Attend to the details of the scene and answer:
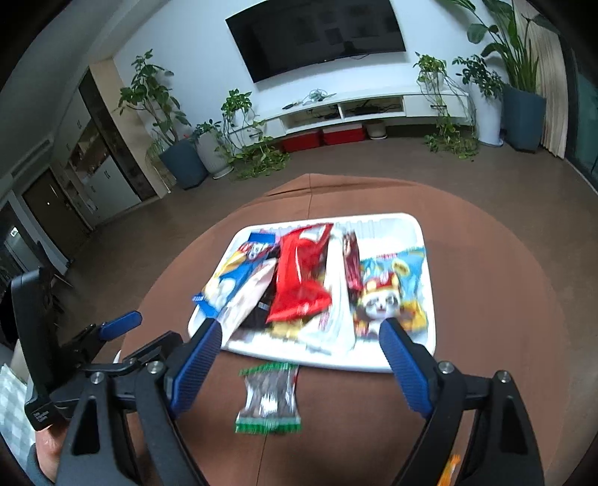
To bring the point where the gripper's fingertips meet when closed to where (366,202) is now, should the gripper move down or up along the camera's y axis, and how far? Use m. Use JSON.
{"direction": "up", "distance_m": 0.128}

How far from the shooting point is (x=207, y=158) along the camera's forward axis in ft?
6.254

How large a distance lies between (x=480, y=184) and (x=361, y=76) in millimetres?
1265

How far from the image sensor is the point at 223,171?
6.630 ft

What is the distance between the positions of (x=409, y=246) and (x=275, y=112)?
1.893m

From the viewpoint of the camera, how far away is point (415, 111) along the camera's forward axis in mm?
1257

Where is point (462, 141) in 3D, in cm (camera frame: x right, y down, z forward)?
(117.3, -85.4, 120.3)

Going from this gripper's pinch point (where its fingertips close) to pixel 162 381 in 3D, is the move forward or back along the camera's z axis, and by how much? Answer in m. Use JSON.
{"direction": "back", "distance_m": 0.067}

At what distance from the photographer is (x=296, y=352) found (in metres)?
0.196

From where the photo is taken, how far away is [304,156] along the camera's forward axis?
1.757m

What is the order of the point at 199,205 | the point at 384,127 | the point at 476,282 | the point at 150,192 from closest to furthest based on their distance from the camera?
the point at 476,282, the point at 384,127, the point at 199,205, the point at 150,192

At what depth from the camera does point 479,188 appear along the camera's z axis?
932 mm

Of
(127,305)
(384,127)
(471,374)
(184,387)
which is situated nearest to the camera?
(184,387)

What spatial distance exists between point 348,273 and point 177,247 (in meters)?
1.551

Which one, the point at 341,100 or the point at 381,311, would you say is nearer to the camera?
the point at 381,311

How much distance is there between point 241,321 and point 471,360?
23.5cm

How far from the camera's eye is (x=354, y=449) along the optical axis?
0.139 metres

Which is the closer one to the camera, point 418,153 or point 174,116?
point 418,153

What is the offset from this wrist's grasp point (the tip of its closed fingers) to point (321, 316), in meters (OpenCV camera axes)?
(0.017, 0.016, 0.073)

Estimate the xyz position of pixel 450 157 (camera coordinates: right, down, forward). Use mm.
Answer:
(999, -678, 1187)

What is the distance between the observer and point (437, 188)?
40.51 inches

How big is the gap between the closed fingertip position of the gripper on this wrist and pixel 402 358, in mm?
63

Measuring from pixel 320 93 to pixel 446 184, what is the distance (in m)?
1.252

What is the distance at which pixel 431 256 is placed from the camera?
0.806 ft

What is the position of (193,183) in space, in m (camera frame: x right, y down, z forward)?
(-1.146, -0.788, 2.123)

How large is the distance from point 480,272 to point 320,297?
0.191m
